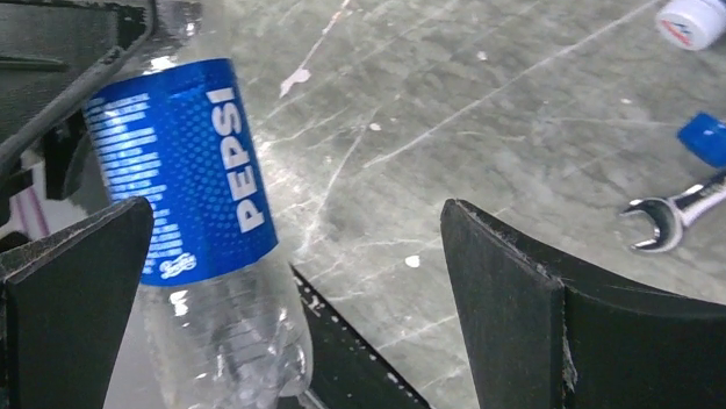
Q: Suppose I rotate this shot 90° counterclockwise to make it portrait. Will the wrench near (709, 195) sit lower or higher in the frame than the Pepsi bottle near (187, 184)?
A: higher
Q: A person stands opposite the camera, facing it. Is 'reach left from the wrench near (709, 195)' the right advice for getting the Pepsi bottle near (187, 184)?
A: no
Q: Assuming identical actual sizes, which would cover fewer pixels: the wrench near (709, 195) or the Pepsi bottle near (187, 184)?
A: the wrench
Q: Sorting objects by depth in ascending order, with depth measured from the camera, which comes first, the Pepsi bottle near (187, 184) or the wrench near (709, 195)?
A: the Pepsi bottle
